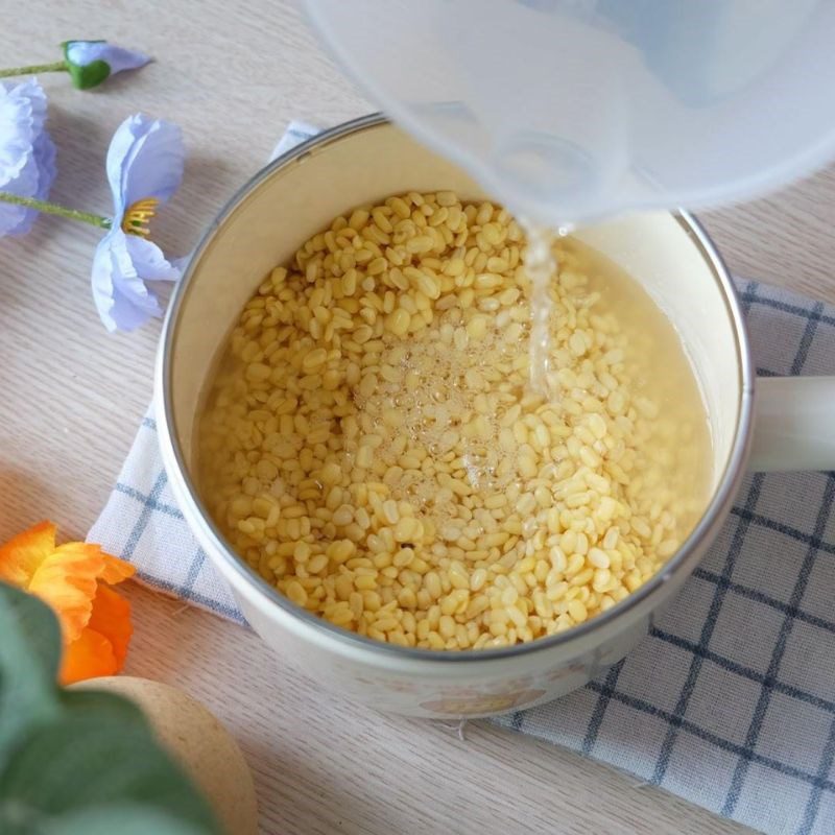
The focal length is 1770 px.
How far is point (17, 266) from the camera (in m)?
0.579
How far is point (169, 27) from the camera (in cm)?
60.5
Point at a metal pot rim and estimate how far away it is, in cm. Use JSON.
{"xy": [411, 652], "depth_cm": 43.5}
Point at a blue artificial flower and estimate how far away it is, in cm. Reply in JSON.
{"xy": [134, 210], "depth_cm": 56.6}
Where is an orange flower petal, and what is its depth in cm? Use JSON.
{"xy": [99, 640], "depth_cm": 50.8}
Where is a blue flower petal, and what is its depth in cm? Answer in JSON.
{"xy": [144, 162], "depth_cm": 56.2}
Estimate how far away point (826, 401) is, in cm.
45.7
